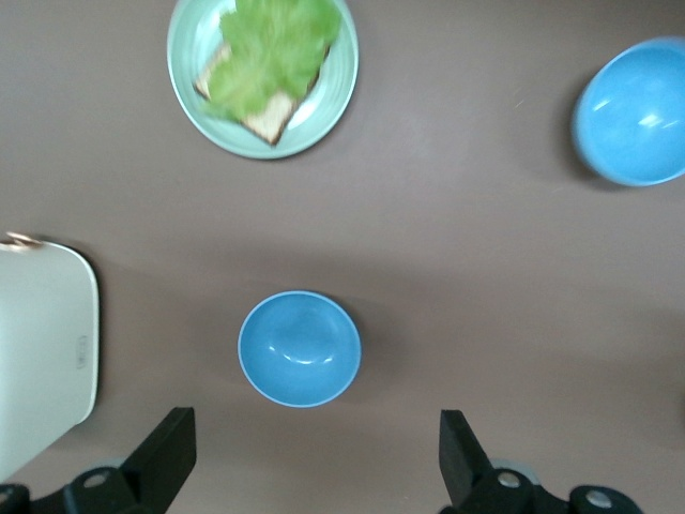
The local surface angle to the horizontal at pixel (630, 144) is 10°.
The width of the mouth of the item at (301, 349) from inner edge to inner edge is 12.2 centimeters.
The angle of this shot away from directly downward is 10°.
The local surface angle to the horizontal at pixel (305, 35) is 10°.
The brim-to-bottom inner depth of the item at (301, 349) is 4.2 centimeters.
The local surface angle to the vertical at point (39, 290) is 1°.
